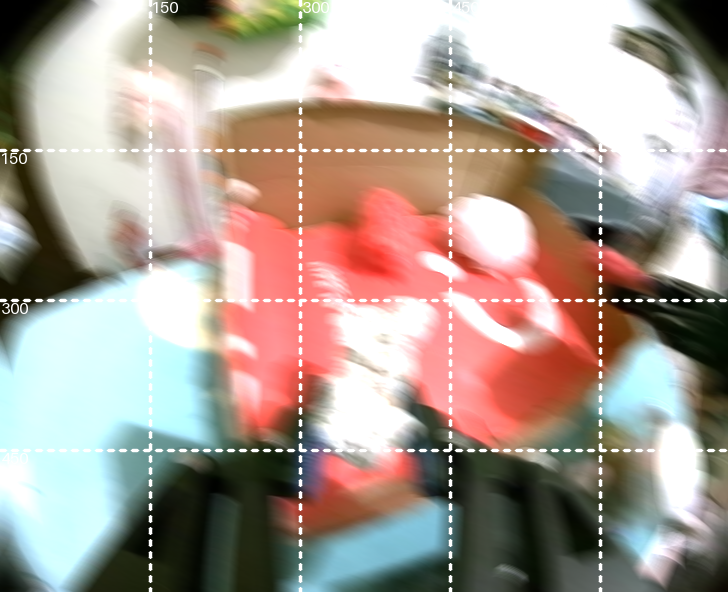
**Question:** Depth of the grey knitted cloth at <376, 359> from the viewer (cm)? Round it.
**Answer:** approximately 11 cm

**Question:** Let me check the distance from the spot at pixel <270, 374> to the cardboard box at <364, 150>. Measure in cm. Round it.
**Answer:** approximately 21 cm

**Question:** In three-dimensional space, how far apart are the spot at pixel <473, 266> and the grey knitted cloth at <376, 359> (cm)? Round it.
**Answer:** approximately 22 cm

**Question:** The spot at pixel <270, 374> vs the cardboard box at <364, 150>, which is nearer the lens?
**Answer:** the spot at pixel <270, 374>

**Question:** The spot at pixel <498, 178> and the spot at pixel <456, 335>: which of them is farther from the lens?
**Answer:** the spot at pixel <498, 178>

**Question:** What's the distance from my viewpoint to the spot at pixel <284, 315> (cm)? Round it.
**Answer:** approximately 20 cm

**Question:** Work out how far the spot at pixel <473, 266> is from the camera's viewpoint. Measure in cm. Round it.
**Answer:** approximately 29 cm

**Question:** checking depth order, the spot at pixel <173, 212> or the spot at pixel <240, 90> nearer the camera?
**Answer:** the spot at pixel <240, 90>

